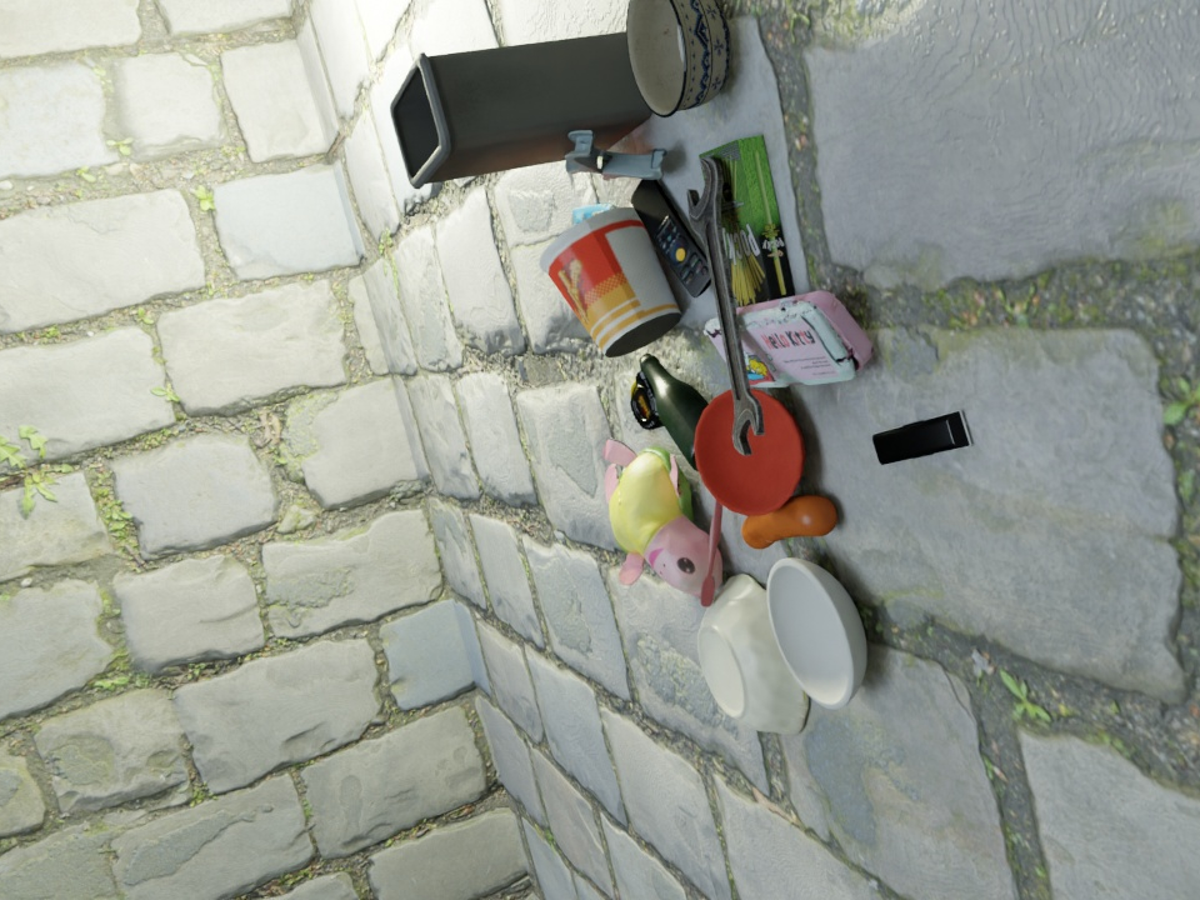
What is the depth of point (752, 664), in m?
1.252
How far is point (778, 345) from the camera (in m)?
0.968
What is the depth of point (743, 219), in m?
1.022
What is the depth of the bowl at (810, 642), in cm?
109.4
